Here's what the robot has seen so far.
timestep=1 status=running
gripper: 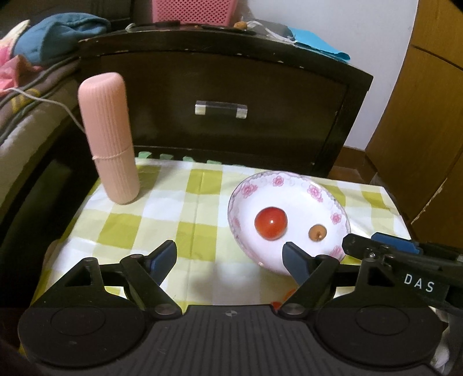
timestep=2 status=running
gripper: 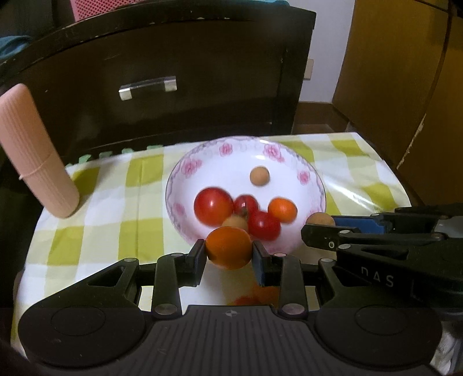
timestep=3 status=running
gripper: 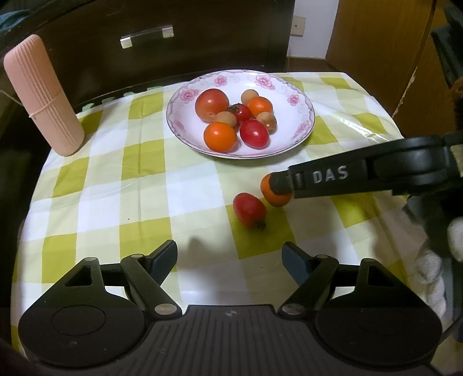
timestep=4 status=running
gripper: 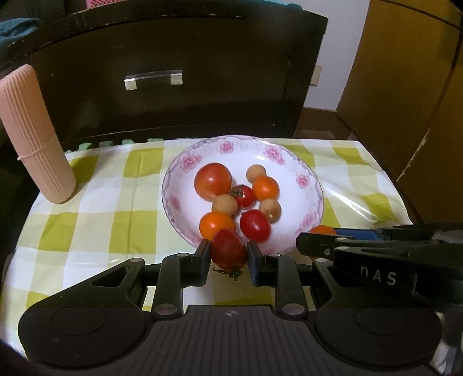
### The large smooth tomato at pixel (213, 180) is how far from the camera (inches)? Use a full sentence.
The distance between the lens and the large smooth tomato at pixel (213, 180) is 9.1 inches.

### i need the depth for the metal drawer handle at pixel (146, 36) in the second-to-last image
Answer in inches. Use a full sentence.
Looking through the camera, the metal drawer handle at pixel (146, 36) in the second-to-last image is about 10.5 inches away.

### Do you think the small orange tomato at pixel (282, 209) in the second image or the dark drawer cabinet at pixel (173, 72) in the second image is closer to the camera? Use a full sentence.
Looking at the small orange tomato at pixel (282, 209) in the second image and the dark drawer cabinet at pixel (173, 72) in the second image, what sits nearer the lens is the small orange tomato.

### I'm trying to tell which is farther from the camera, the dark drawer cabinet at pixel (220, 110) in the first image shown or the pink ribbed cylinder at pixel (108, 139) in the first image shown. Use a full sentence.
Comparing the dark drawer cabinet at pixel (220, 110) in the first image shown with the pink ribbed cylinder at pixel (108, 139) in the first image shown, the object at greater depth is the dark drawer cabinet.

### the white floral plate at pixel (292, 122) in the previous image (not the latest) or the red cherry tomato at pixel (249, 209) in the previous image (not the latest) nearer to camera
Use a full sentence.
Looking at the white floral plate at pixel (292, 122) in the previous image (not the latest) and the red cherry tomato at pixel (249, 209) in the previous image (not the latest), the camera sits closer to the red cherry tomato.

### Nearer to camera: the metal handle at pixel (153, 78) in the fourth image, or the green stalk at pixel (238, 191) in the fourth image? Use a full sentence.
Of the metal handle at pixel (153, 78) in the fourth image and the green stalk at pixel (238, 191) in the fourth image, the lower depth value goes to the green stalk.

